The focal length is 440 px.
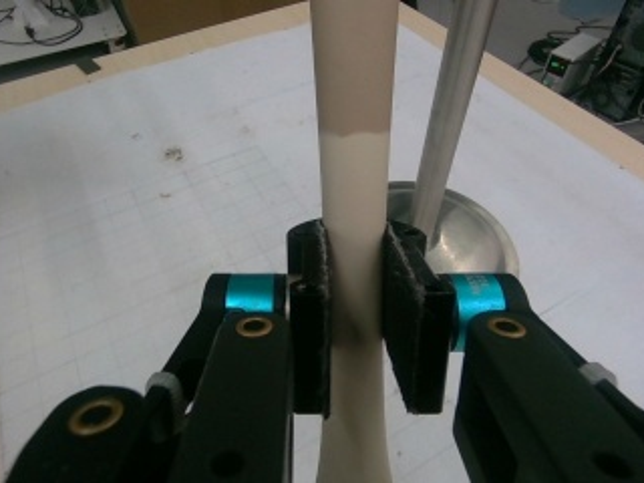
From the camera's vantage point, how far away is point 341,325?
0.339ft

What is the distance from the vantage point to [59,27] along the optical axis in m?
1.87

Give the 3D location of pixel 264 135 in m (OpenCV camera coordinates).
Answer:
(-0.056, -0.103, 0.424)

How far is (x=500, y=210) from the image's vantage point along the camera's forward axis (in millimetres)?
357

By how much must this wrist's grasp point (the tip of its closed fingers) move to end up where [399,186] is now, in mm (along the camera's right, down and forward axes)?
(59, -54, 251)

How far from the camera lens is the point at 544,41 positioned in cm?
190.4

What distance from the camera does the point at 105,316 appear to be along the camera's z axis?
0.30 m

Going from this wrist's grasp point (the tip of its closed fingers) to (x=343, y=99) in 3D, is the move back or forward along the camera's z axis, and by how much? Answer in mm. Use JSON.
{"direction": "back", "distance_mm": 35}

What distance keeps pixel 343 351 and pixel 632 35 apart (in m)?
1.72

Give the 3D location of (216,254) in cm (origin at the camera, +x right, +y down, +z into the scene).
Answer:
(-8.1, 1.0, 33.1)

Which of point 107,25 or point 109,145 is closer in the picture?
point 109,145

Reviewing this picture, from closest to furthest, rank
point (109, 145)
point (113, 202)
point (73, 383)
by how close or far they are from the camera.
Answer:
point (73, 383) < point (113, 202) < point (109, 145)

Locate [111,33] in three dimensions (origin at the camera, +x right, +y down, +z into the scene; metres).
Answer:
(-0.896, -0.888, 1.819)

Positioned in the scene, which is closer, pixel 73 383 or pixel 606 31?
pixel 73 383

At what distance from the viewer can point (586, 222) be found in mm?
345

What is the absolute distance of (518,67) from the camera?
1784mm

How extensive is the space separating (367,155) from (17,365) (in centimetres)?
29.7

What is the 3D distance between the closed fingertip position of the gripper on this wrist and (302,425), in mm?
165

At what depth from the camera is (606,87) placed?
4.922 feet

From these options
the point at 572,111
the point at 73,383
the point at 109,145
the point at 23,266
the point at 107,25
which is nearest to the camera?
the point at 73,383

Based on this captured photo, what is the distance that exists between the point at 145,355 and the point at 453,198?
0.837 ft

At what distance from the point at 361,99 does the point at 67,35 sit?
2226mm

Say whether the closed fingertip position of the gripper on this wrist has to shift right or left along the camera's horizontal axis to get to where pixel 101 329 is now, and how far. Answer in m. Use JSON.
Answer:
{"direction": "left", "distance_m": 0.155}

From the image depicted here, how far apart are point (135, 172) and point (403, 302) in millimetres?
368

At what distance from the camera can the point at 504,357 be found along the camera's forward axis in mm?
62

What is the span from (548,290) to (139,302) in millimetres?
285

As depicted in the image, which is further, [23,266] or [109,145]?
[109,145]
